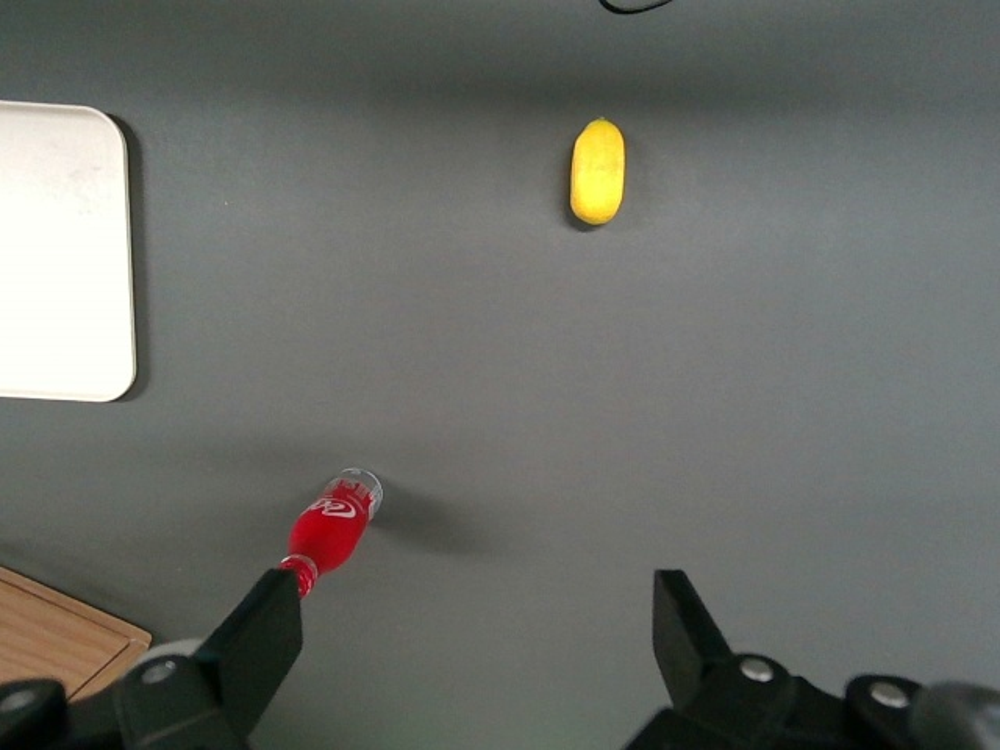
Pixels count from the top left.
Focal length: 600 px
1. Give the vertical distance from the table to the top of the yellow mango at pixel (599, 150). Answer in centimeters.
4.5 cm
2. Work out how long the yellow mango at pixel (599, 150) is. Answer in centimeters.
8.9 cm
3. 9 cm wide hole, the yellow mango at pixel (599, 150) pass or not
yes
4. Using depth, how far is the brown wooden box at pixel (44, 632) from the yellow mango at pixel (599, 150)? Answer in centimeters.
68.3 cm
